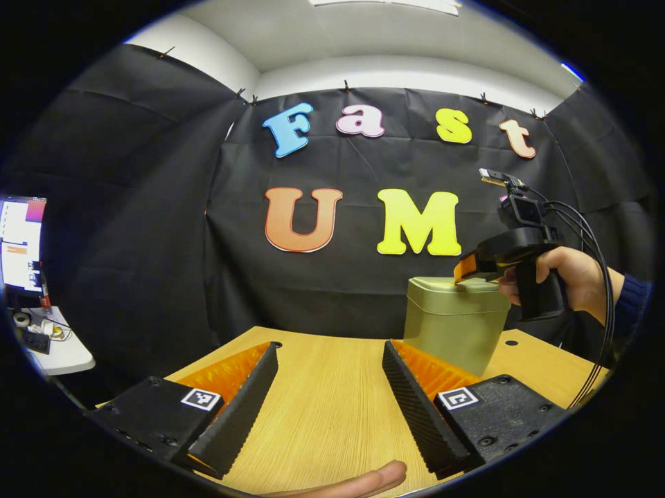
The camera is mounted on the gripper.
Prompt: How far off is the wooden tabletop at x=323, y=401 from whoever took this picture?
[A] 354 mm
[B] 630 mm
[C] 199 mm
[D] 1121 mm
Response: [A]

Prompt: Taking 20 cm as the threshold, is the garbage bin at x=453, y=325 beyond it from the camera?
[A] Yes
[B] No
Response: [A]

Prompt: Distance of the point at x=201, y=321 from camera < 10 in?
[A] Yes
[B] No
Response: [B]

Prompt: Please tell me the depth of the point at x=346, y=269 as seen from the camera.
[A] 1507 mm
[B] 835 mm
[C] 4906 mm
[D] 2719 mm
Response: [B]

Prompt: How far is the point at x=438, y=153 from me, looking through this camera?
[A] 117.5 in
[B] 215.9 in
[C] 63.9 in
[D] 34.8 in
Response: [D]

